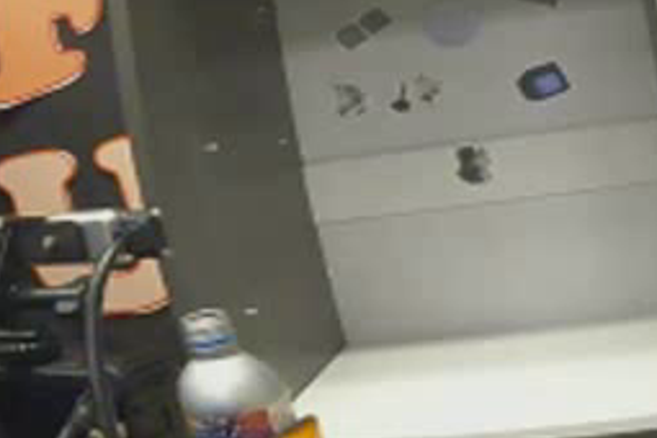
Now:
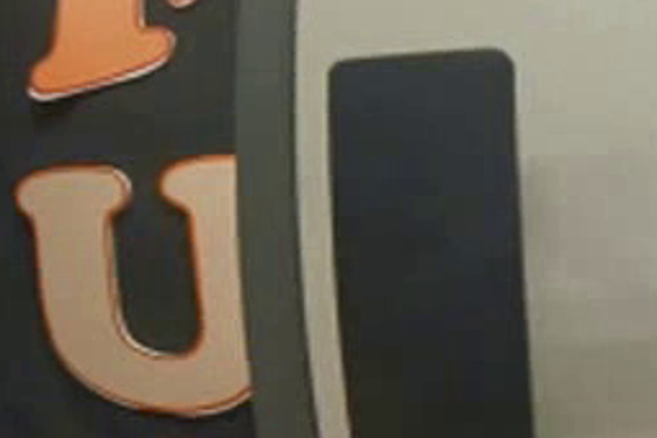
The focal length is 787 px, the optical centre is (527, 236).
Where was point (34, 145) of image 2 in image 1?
out of view
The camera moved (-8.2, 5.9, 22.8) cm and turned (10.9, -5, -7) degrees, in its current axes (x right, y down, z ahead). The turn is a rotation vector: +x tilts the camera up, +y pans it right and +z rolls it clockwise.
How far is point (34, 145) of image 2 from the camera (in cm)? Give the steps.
Match in image 1: out of view, so can't triangulate
Estimated depth ≈ 75.1 cm
